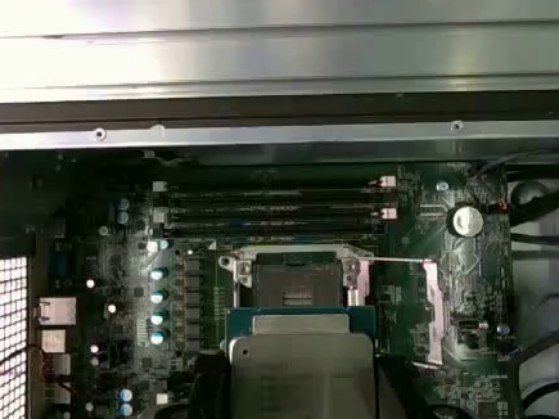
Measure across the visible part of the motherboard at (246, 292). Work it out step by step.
Actual size: about 30.4 cm
Endpoints: (47, 288), (511, 298)
Apparent size = sqrt((511 - 47)^2 + (298 - 288)^2) = 464 px
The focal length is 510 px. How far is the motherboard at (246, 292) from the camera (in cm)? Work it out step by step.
Depth = focal length * actual size / apparent size = 510 * 30.4 / 464 = 33.4 cm
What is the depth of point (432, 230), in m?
0.339
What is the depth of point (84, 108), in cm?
19.7
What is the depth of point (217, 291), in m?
0.338
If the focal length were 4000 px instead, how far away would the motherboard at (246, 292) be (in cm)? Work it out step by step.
Depth = focal length * actual size / apparent size = 4000 * 30.4 / 464 = 262.1 cm
